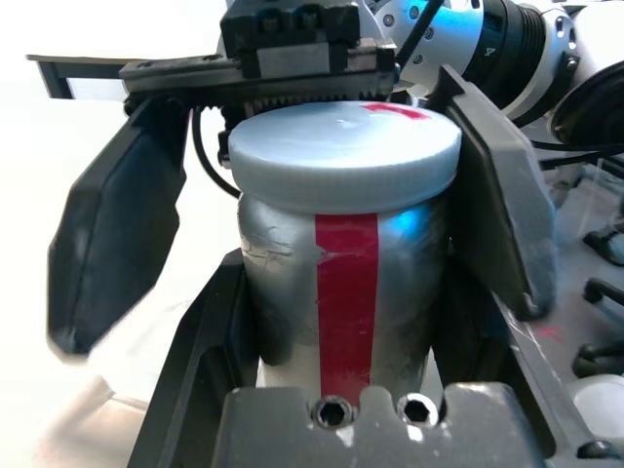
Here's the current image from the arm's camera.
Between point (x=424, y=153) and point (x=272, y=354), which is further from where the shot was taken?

point (x=272, y=354)

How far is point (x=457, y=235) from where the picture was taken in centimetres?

10.1 cm

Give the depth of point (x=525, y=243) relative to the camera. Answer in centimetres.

7.0 cm

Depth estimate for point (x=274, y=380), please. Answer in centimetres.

11.5 cm

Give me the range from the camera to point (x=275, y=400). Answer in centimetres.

6.6 cm

